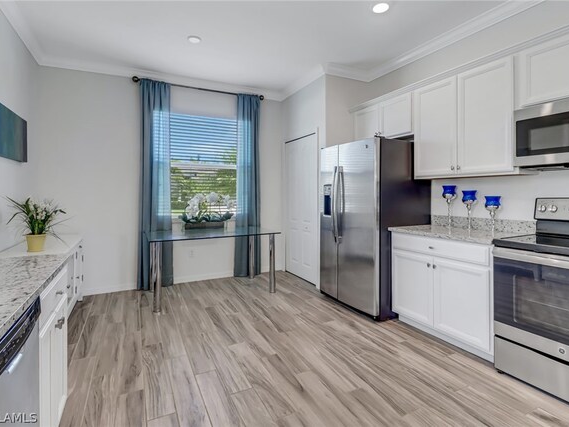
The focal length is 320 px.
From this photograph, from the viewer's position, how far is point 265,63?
12.9 feet

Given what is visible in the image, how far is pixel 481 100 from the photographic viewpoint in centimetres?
258

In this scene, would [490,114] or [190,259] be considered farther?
[190,259]

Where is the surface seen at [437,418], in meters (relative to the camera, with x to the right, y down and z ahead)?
(0.85, 1.14, 1.76)

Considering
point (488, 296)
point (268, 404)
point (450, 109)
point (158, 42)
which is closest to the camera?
point (268, 404)

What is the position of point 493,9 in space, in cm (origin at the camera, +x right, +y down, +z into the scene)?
(179, -175, 271)

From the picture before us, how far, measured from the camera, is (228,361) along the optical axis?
2.39m

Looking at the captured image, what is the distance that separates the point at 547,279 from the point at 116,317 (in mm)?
3610

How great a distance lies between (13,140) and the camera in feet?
9.43

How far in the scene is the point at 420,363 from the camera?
2322 millimetres

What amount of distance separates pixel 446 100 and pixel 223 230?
112 inches

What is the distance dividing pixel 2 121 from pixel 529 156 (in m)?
4.07

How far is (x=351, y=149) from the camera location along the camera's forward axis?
3.30 meters

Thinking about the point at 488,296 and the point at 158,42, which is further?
the point at 158,42

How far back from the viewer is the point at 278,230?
503 cm

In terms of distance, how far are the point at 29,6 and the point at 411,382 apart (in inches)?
168

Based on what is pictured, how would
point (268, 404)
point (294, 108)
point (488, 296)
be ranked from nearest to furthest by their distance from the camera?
point (268, 404), point (488, 296), point (294, 108)

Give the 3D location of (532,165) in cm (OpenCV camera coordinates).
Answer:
(177, -34, 226)

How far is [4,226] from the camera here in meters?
2.63

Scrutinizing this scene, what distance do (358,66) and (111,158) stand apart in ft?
11.0

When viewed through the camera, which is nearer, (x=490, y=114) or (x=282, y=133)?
(x=490, y=114)

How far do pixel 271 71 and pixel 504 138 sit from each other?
2851 millimetres

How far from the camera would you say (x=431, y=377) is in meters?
2.15
